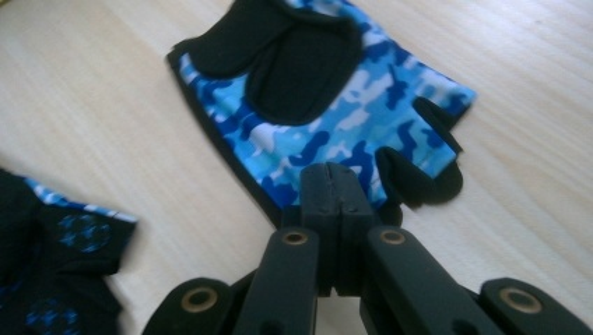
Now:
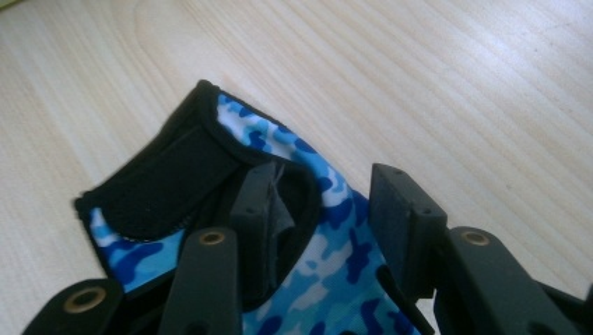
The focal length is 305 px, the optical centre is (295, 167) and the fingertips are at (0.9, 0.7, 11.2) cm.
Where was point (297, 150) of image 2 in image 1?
[341, 5]
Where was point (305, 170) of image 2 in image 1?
[348, 19]
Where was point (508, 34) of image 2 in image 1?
out of view
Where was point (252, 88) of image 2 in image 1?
out of view
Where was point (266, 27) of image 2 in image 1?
out of view
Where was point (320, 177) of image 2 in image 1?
[361, 23]
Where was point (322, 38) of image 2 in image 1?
out of view
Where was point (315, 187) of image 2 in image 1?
[357, 30]
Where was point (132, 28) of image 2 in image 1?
out of view
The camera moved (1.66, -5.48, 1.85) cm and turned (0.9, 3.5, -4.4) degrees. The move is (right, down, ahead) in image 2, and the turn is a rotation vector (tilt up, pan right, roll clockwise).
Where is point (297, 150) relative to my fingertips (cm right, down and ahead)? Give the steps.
Same point in image 1: (341, 5)
Lens distortion: small
With the camera's turn undone = (341, 5) rotated by (-0.9, -3.5, 4.4) degrees = (334, 16)
Parallax in y = 16 - 150 = -134 px
Pixels from centre = 16 - 167 = -151 px
Depth = (focal length · move down - pixels from centre · move ahead) / parallax = (305 · (-5.48) - (-151) · 1.85) / (-134) = (-1671.4 - (-279.35)) / (-134) = -1392.05 / (-134) = 10.4 cm
Right of the camera = (x - centre x) · depth / focal length = (297 - 295) · 10.4 / 305 = 0.1 cm
Down from the camera = (y - centre y) · depth / focal length = (150 - 167) · 10.4 / 305 = -0.6 cm
From the fingertips = (right, down, depth) - fingertips = (0.1, -0.6, 10.4) - (0.9, 0.7, 11.2) = (-0.8, -1.3, -0.8) cm
If I closed now, would that point be between the fingertips? maybe
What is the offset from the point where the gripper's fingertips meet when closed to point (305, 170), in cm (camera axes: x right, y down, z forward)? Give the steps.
Same point in image 1: (348, 19)
Lens distortion: small
With the camera's turn undone = (348, 19) rotated by (-0.9, -3.5, 4.4) degrees = (339, 30)
Parallax in y = 30 - 170 = -140 px
Pixels from centre = 30 - 167 = -137 px
Depth = (focal length · move down - pixels from centre · move ahead) / parallax = (305 · (-5.48) - (-137) · 1.85) / (-140) = (-1671.4 - (-253.45)) / (-140) = -1417.95 / (-140) = 10.1 cm
Right of the camera = (x - centre x) · depth / focal length = (305 - 295) · 10.1 / 305 = 0.3 cm
Down from the camera = (y - centre y) · depth / focal length = (170 - 167) · 10.1 / 305 = 0.1 cm
From the fingertips = (right, down, depth) - fingertips = (0.3, 0.1, 10.1) - (0.9, 0.7, 11.2) = (-0.6, -0.6, -1.1) cm
If I closed now, would that point be between the fingertips? yes
